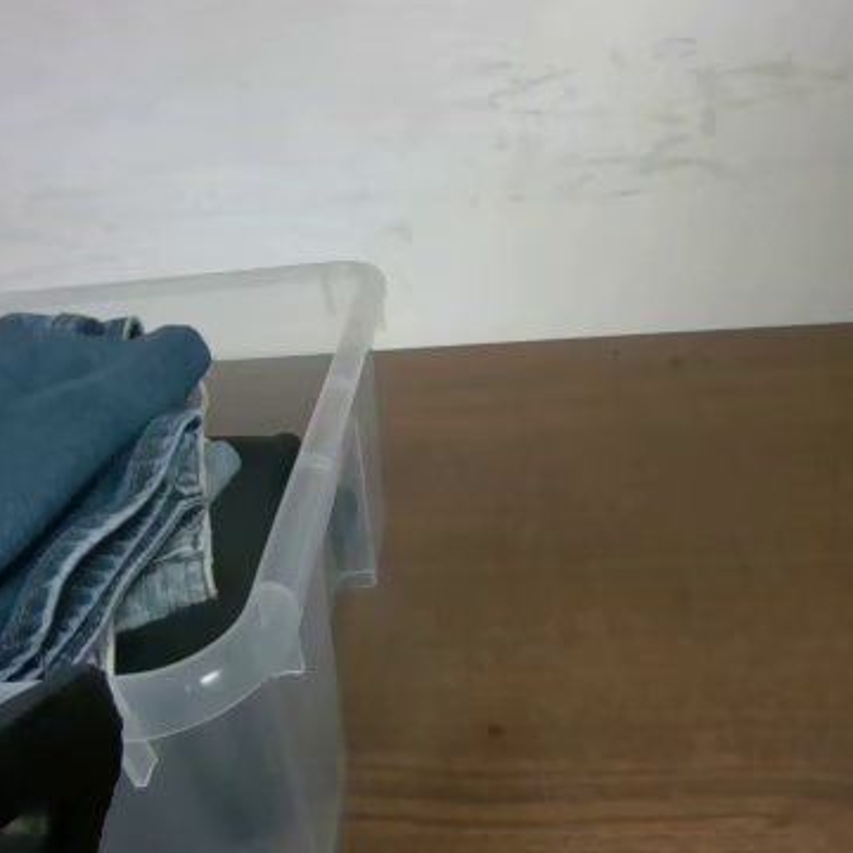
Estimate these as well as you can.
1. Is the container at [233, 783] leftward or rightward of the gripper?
left
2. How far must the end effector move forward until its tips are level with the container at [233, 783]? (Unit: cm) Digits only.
7.5
